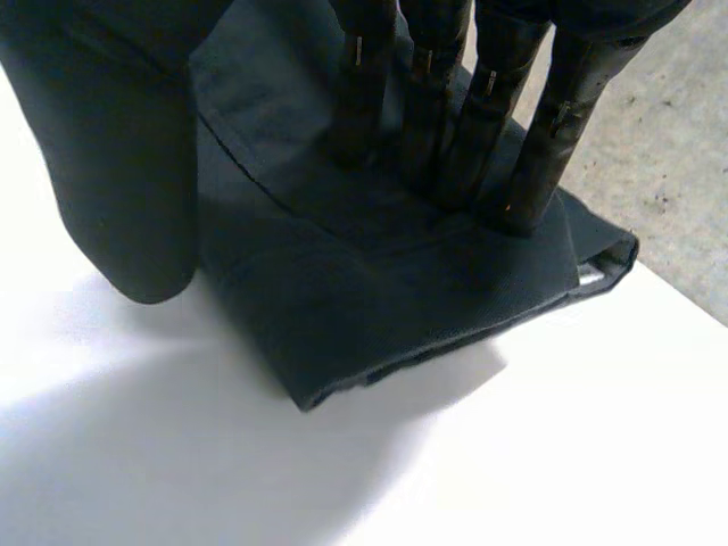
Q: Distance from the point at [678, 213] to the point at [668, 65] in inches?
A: 7.0
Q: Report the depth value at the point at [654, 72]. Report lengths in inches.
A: 21.3
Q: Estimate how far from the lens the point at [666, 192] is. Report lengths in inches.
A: 21.7
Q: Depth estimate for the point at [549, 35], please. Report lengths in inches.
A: 24.1
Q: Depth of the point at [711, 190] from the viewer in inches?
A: 20.7
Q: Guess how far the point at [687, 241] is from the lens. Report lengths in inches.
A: 21.4
